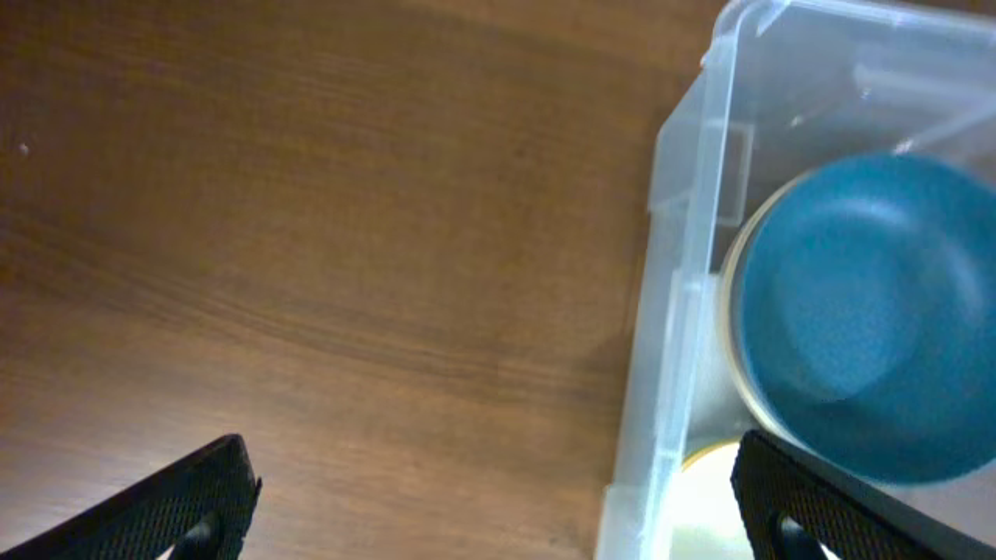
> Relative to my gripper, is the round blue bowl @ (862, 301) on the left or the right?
Right.
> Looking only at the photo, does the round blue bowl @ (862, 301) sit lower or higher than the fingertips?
Higher.
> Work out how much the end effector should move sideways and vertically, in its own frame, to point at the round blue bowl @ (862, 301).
25.8 centimetres right and 9.7 centimetres down.
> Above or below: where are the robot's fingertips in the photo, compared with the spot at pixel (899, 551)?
Above.
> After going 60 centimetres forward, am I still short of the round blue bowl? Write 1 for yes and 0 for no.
0
